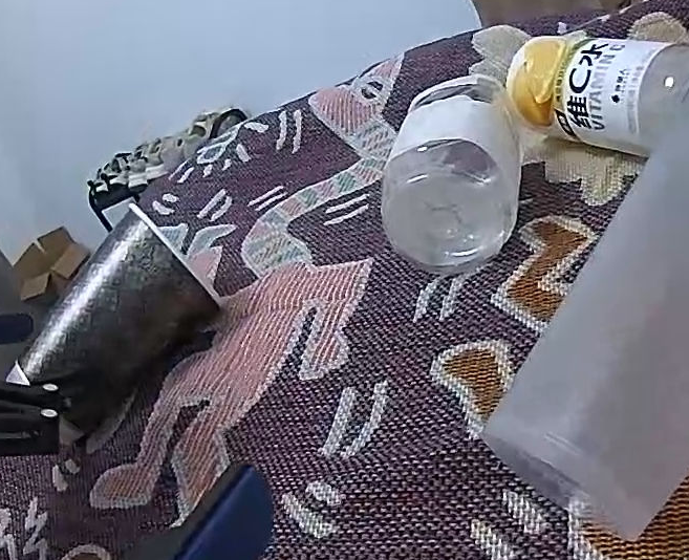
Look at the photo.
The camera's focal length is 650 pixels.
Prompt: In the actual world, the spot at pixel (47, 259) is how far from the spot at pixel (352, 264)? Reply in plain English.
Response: Close to 2.639 metres.

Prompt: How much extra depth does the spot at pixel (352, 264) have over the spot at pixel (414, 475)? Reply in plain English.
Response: Roughly 0.142 metres.

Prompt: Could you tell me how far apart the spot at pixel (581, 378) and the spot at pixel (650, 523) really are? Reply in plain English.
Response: The distance is about 0.056 metres.

